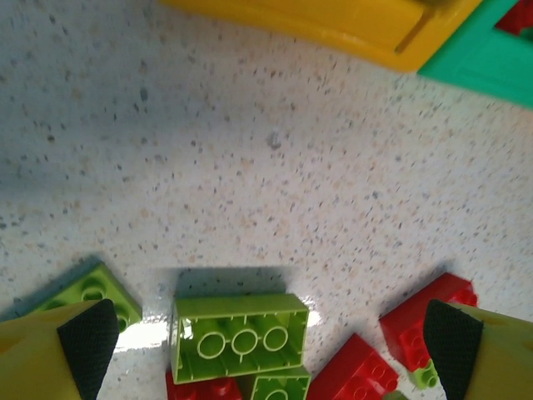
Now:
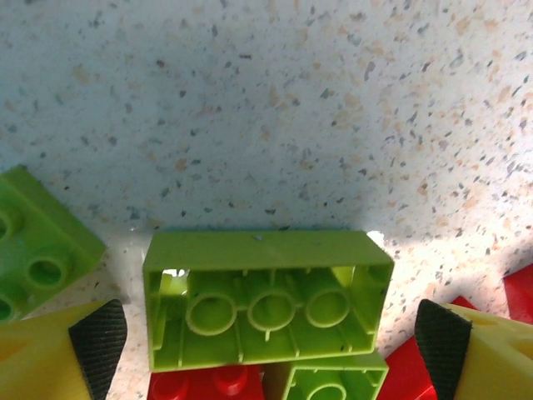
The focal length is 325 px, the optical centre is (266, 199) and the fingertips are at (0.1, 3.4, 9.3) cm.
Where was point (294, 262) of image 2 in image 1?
[256, 311]
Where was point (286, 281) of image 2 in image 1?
[252, 324]
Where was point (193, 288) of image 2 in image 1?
[201, 330]
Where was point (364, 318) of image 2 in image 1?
[295, 344]
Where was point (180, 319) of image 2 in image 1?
[188, 353]
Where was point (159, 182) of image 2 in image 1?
[178, 268]
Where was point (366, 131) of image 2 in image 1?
[292, 237]
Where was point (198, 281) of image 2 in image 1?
[204, 325]
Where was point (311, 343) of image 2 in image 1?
[266, 362]
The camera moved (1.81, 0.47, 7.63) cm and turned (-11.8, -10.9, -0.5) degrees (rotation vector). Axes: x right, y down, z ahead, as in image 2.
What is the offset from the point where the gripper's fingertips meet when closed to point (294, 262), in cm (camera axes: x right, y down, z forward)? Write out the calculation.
Same point in image 1: (256, 311)
Lens distortion: small
Corrected for the turn = (256, 311) rotated by (11.8, 10.9, 0.5) degrees = (317, 241)
Disparity in x = 317 - 294 = 23 px
Pixels from centre = 317 - 266 = 51 px
Depth = (focal length × move right - pixels from centre × move ahead) / disparity = (325 × 1.81 - 51 × 7.63) / 23 = (588.25 - 389.13) / 23 = 199.12 / 23 = 8.7 cm
Right of the camera = (x - centre x) × depth / focal length = (294 - 266) × 8.7 / 325 = 0.7 cm
Down from the camera = (y - centre y) × depth / focal length = (262 - 199) × 8.7 / 325 = 1.7 cm
Offset = (right, down, depth) - fingertips = (0.7, 1.7, 8.7) - (0.1, 3.4, 9.3) = (0.6, -1.7, -0.6) cm
Would the fingertips close on that exact spot? no
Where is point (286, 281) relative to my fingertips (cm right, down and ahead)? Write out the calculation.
Same point in image 1: (252, 324)
Lens distortion: small
Corrected for the turn = (252, 324) rotated by (11.8, 10.9, 0.5) degrees = (313, 253)
Disparity in y = 253 - 281 = -28 px
Pixels from centre = 253 - 199 = 54 px
Depth = (focal length × move down - pixels from centre × move ahead) / disparity = (325 × 0.47 - 54 × 7.63) / (-28) = (152.75 - 412.02) / (-28) = -259.27 / (-28) = 9.3 cm
Right of the camera = (x - centre x) × depth / focal length = (286 - 266) × 9.3 / 325 = 0.6 cm
Down from the camera = (y - centre y) × depth / focal length = (281 - 199) × 9.3 / 325 = 2.3 cm
Offset = (right, down, depth) - fingertips = (0.6, 2.3, 9.3) - (0.1, 3.4, 9.3) = (0.5, -1.1, 0.0) cm
Would the fingertips close on that exact spot? yes
